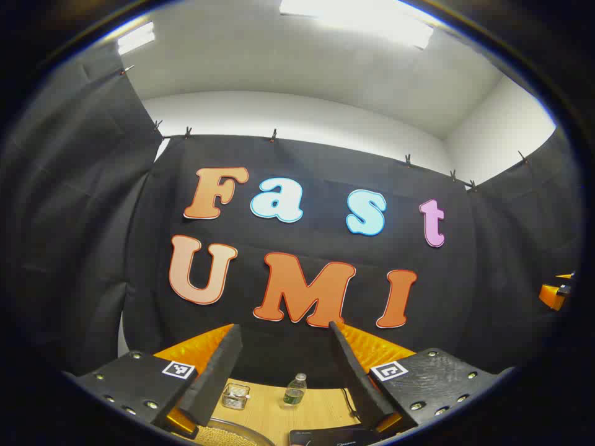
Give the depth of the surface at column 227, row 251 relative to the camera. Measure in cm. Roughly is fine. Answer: 72
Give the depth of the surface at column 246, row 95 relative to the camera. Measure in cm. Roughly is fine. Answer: 153
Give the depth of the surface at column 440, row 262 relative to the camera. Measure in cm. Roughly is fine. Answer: 76
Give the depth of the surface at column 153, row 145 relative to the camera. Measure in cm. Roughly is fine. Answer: 79
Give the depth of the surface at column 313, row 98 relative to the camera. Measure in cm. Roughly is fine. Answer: 167
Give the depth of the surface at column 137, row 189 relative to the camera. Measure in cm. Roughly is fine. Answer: 70
